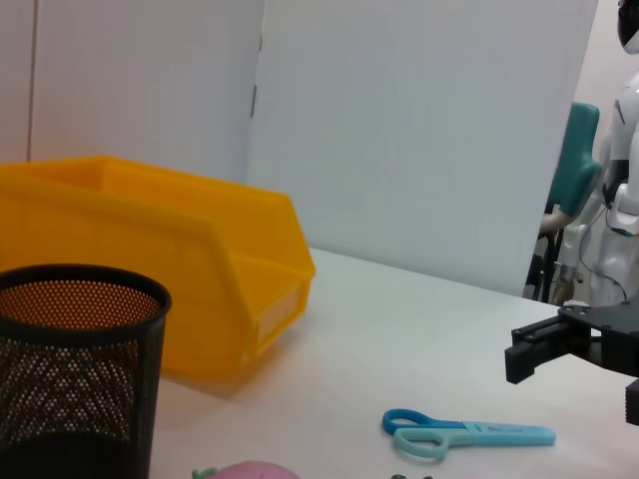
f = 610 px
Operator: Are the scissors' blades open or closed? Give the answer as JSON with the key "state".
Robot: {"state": "closed"}
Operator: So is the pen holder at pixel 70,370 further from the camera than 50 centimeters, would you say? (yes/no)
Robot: no
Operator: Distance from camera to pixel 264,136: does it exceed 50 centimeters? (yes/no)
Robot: yes
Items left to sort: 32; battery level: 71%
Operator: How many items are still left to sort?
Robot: 32 items
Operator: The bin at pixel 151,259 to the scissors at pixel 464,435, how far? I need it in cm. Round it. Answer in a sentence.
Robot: The distance is about 24 centimeters.
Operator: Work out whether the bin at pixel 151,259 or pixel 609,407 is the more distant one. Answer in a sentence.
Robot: I think pixel 609,407.
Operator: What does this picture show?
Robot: A white tabletop with a yellow plastic bin, a black mesh cup, blue scissors and part of a pink object, with white panels behind and a black gripper at the right edge.
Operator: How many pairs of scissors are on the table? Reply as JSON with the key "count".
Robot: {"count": 1}
